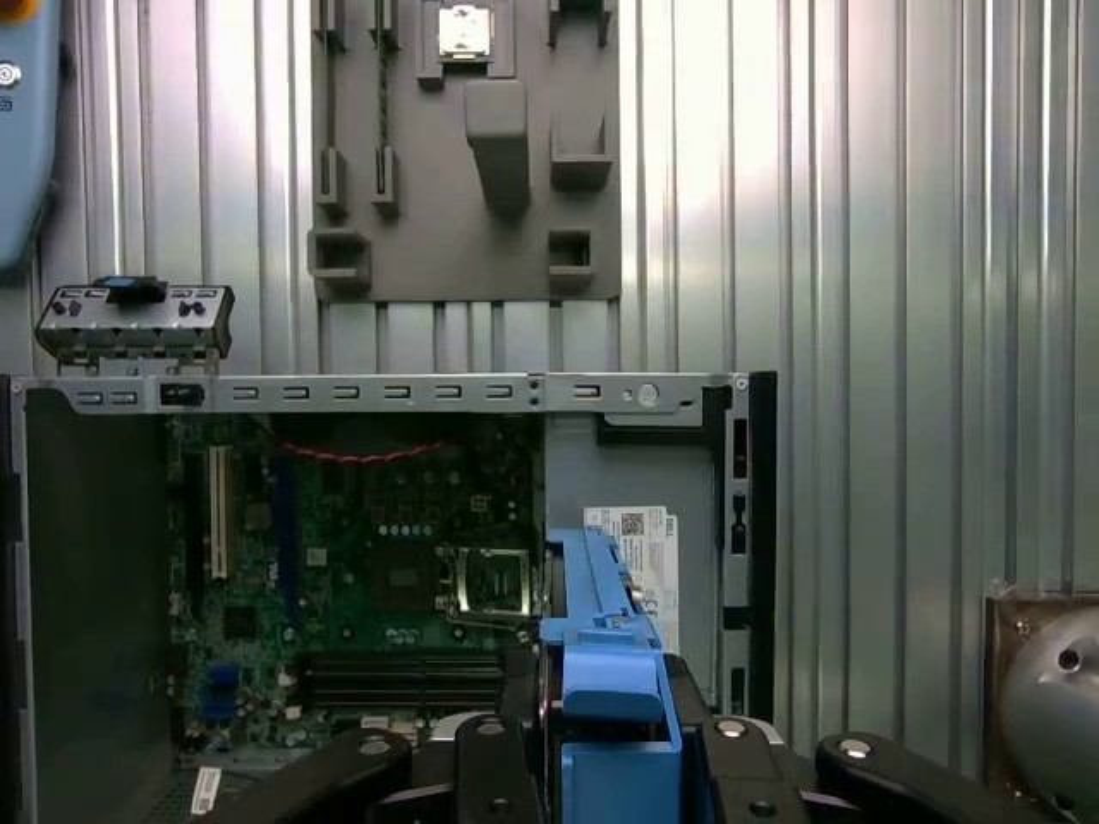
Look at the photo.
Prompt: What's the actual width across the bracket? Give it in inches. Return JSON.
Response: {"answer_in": 1.6}

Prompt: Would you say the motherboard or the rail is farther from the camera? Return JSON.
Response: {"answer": "motherboard"}

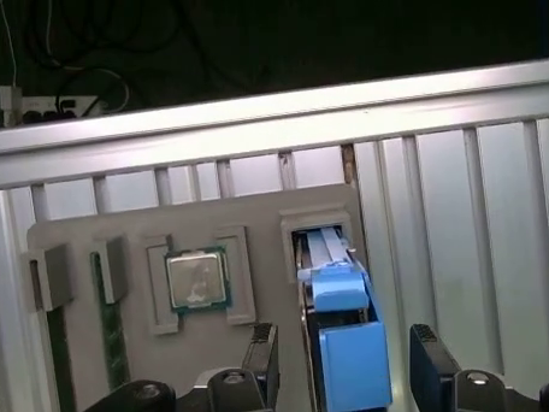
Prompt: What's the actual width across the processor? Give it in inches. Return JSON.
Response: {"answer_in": 1.4}

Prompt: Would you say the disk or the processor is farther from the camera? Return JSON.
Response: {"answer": "processor"}

